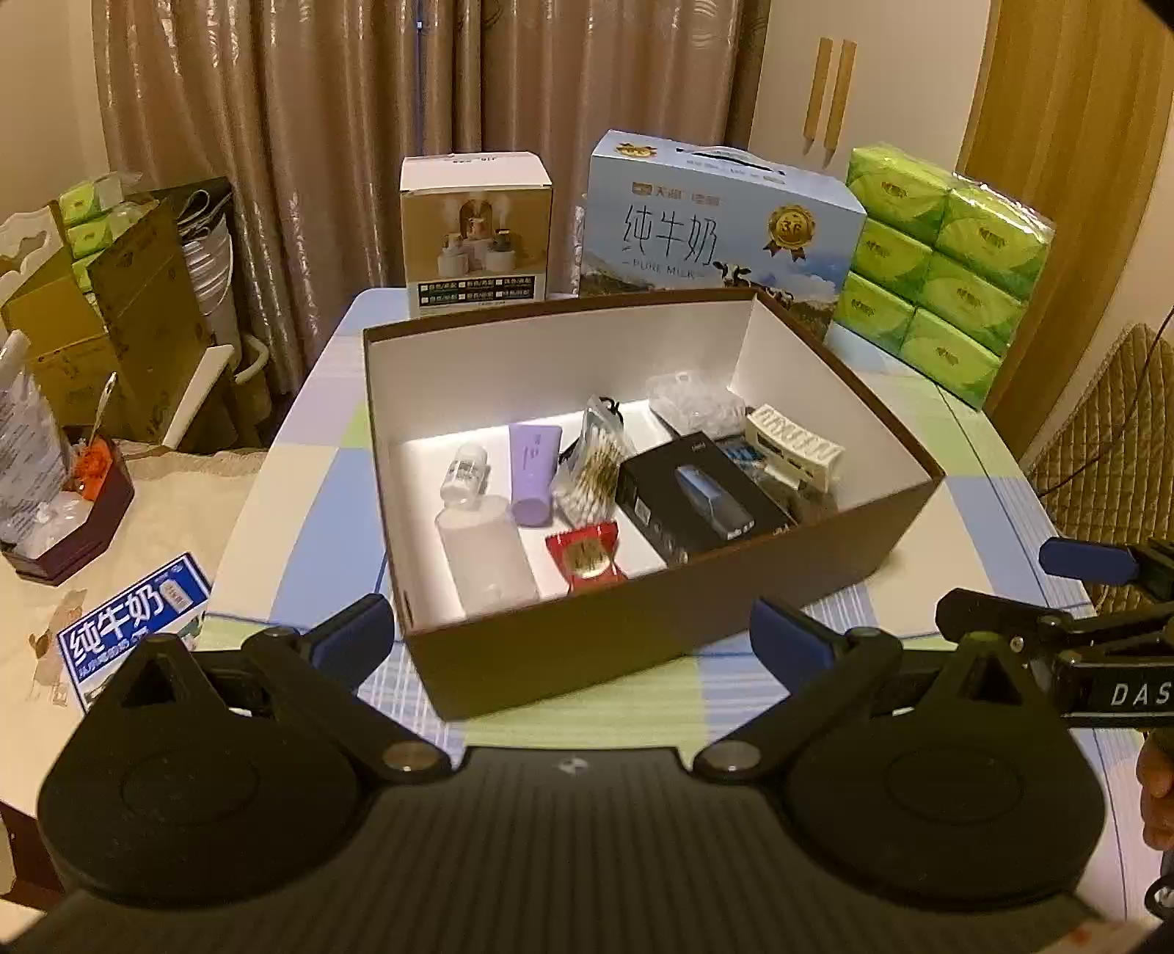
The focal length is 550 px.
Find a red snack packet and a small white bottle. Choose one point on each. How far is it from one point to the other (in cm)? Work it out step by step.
Red snack packet: pixel (585, 555), depth ≈ 35.9 cm
Small white bottle: pixel (462, 485), depth ≈ 39.5 cm
Gap in the image plane ≈ 9.9 cm
Depth gap = 39.5 − 35.9 = 3.6 cm
Total distance = √(gap in the image plane² + depth gap²) = √(9.9² + 3.6²) = 10.5 cm
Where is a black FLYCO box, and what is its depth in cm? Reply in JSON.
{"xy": [682, 492], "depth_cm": 37.7}
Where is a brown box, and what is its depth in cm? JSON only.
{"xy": [450, 376], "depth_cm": 41.9}
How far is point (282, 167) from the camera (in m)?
1.128
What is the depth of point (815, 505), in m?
0.402
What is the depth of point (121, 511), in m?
0.681
